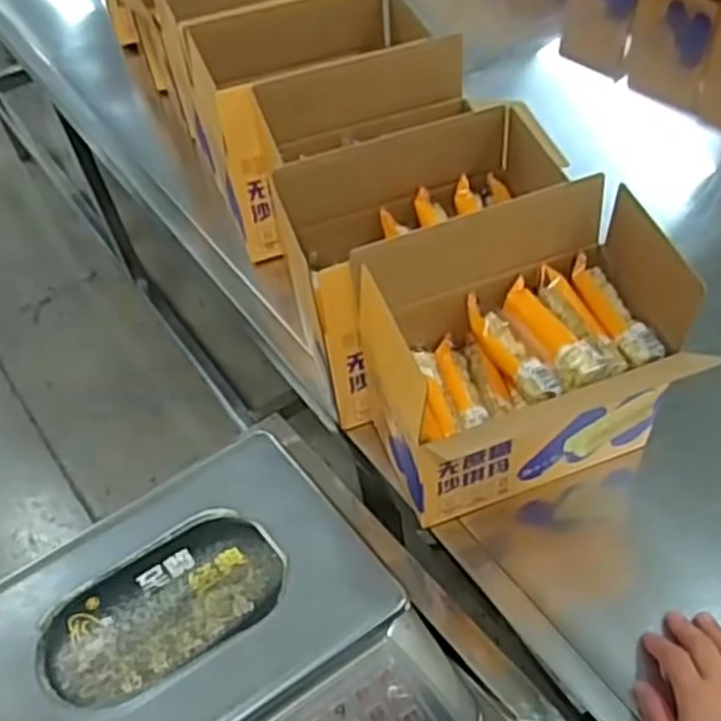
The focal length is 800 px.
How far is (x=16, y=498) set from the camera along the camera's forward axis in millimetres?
1462

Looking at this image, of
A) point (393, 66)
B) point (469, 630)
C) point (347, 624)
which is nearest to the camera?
point (347, 624)

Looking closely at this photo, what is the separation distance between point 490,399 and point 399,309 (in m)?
0.107

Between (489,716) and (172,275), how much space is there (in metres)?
1.307

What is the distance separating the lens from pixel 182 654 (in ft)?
1.931

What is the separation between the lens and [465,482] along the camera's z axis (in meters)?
0.637

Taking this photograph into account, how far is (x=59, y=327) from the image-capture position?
173.4cm

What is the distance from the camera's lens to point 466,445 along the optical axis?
0.619 metres

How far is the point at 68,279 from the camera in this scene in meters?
1.836

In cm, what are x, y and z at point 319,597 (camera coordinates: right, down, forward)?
(-3.2, 18.9, 61.3)

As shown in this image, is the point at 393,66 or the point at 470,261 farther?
the point at 393,66

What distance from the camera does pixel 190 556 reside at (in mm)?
650

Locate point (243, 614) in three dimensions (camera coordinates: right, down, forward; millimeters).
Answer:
(-92, 201, 608)

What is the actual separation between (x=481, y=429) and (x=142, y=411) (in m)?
1.049

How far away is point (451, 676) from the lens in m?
0.619

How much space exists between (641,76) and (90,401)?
113.4cm

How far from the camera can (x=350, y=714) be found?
0.578 m

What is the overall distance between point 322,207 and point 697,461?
16.62 inches

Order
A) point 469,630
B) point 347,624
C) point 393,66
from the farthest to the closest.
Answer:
point 393,66 > point 469,630 > point 347,624

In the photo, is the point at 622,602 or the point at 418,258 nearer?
the point at 622,602

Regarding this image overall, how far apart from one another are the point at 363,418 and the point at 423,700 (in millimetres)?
268

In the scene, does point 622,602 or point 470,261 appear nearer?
point 622,602

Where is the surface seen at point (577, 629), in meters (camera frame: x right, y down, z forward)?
(0.171, 0.212, 0.592)
